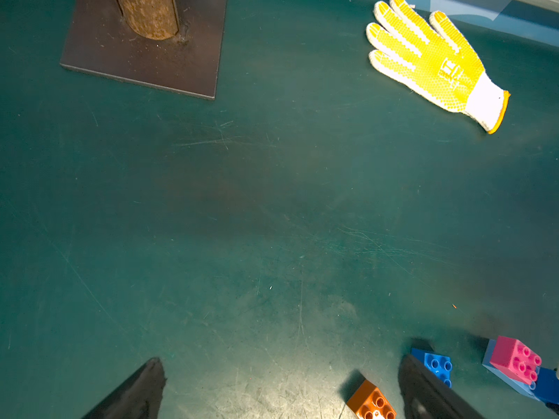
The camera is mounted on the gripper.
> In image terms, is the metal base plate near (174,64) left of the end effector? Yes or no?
Yes
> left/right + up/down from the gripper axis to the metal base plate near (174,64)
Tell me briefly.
It's 11.5cm to the left and 11.5cm up.
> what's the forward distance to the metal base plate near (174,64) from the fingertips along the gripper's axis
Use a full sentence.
Along where the gripper points, the separation between its tips and the metal base plate near (174,64) is 23.5cm.
